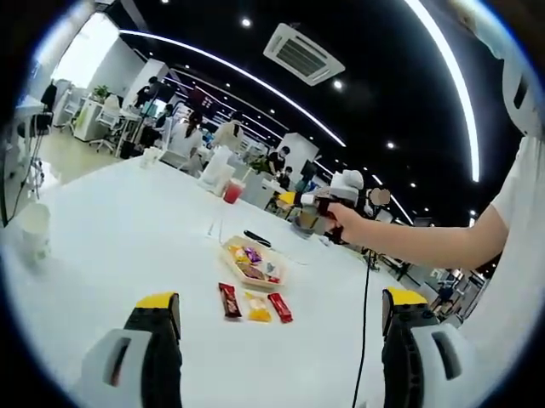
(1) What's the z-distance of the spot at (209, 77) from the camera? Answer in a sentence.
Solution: The distance from the camera to the spot at (209, 77) comes out to 4295 mm.
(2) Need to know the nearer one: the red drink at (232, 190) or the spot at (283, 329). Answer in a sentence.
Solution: Between the red drink at (232, 190) and the spot at (283, 329), the lens is nearest to the spot at (283, 329).
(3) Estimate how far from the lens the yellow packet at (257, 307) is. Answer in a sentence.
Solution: In this image, the depth of the yellow packet at (257, 307) is roughly 334 mm.
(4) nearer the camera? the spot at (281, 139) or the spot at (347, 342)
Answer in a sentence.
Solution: Depth-wise, of the spot at (281, 139) and the spot at (347, 342), the nearer is the spot at (347, 342).
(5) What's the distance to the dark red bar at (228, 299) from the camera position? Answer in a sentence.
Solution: In this image, the depth of the dark red bar at (228, 299) is roughly 316 mm.
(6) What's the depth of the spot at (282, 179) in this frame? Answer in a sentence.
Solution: The depth of the spot at (282, 179) is 4551 mm.
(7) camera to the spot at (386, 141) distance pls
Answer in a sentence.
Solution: The depth of the spot at (386, 141) is 3254 mm.
